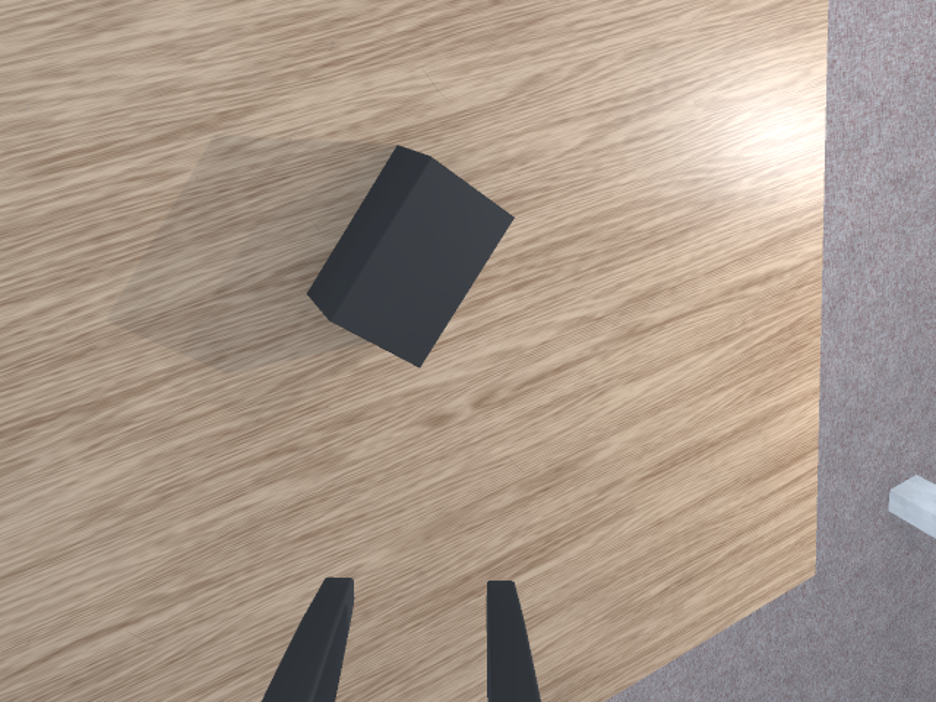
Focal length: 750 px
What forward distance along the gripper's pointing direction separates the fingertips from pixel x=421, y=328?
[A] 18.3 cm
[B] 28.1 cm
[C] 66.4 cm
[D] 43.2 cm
B
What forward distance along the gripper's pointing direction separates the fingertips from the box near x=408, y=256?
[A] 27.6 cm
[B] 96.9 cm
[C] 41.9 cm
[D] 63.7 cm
A
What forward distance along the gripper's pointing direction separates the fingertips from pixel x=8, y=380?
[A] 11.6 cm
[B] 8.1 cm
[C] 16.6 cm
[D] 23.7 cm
D
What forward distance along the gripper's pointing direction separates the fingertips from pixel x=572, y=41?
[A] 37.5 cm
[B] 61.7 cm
A
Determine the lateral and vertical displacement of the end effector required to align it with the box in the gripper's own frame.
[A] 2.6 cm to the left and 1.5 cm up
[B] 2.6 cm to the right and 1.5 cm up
A
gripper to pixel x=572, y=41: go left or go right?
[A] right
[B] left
A
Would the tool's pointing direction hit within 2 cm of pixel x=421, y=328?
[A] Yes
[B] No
B
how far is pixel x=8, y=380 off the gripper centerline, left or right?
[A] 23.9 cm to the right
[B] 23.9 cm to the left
B
